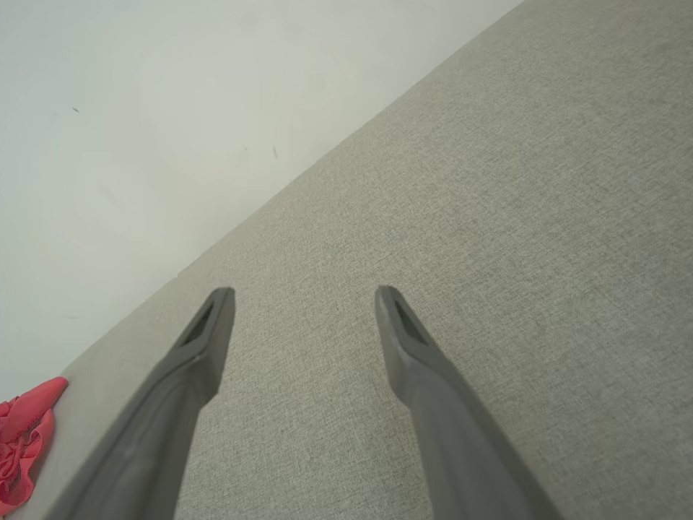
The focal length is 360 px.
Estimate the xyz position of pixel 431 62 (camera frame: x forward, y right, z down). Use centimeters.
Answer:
(54.7, 12.9, -30.2)

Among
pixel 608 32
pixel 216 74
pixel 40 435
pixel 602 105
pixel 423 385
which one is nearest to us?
pixel 423 385

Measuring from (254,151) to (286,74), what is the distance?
0.128 metres

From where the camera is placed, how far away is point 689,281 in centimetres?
15.1

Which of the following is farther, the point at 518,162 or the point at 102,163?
the point at 102,163

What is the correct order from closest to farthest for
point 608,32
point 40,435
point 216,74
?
1. point 608,32
2. point 40,435
3. point 216,74

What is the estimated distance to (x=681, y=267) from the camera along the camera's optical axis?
0.508ft

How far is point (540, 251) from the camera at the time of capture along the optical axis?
18.9cm

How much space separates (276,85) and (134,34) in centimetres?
20.1

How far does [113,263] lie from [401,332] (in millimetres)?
718

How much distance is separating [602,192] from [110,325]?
860 mm

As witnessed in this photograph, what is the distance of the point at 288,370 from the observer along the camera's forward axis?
0.230 meters

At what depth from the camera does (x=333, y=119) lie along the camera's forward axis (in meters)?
0.569

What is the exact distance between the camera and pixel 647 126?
199mm

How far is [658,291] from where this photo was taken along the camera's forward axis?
15.5 centimetres

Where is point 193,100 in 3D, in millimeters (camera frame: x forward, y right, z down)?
(509, -229, -239)

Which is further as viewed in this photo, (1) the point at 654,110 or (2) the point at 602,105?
(2) the point at 602,105

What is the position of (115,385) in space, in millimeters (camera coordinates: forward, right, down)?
(352, -245, 134)

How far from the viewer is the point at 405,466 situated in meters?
0.168

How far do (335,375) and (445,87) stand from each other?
29.2 cm

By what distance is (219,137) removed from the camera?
0.547m

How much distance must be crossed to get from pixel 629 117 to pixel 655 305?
0.391 feet

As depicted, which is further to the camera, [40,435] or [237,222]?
[237,222]
